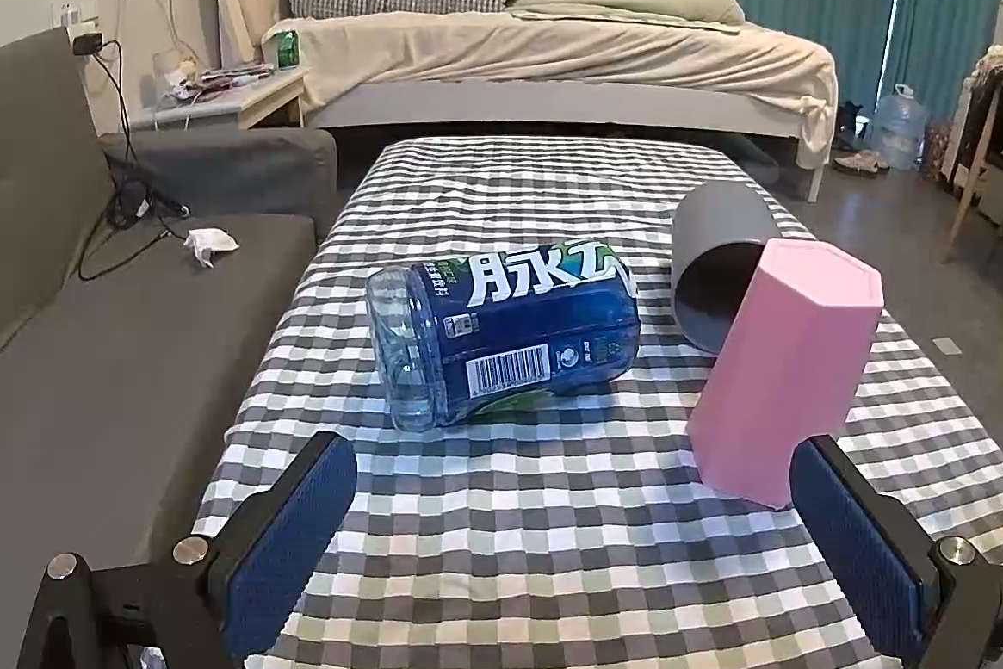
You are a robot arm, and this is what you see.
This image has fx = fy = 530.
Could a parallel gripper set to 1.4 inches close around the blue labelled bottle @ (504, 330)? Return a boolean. false
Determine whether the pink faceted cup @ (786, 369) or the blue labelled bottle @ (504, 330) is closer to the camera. the pink faceted cup
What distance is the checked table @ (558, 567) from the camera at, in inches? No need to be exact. 7 inches
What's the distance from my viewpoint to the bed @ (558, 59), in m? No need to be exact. 1.54 meters
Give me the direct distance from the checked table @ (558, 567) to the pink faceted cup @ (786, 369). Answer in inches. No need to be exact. 4 inches
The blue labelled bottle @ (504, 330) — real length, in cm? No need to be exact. 11 centimeters
